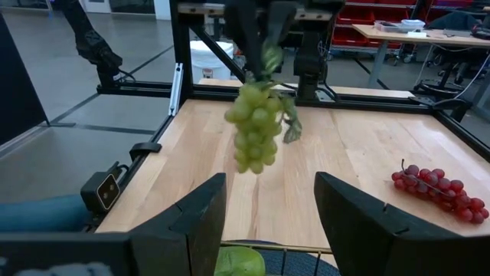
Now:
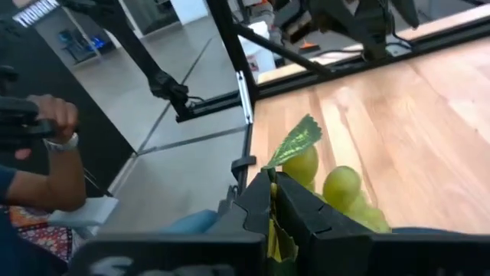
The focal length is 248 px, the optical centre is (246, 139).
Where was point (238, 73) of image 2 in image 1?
[178, 64]
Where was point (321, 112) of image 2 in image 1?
hidden
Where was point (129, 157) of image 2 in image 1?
[37, 125]
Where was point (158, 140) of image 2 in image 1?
[81, 118]
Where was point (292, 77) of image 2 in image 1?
[229, 88]
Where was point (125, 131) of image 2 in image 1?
[46, 96]
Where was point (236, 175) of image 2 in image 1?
[133, 157]
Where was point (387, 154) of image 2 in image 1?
[282, 176]
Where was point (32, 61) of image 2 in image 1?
out of view
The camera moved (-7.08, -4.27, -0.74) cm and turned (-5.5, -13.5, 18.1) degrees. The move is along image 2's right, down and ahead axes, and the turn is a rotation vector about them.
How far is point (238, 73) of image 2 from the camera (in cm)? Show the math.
Match in image 1: (178, 64)
Lens distortion: small
Without the rotation = (178, 64) rotated by (5.5, 13.5, -18.1) degrees = (213, 57)
Parallax in x = 213 - 238 = -25 px
Pixels from centre = 213 - 246 = -33 px
Depth = (focal length * move right - pixels from centre * move ahead) / parallax = (248 * (-7.08) - (-33) * (-0.74)) / (-25) = (-1755.84 - 24.42) / (-25) = -1780.26 / (-25) = 71.2 cm
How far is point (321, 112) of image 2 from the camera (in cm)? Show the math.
Match in image 1: hidden, so can't triangulate
Depth: about 60.6 cm
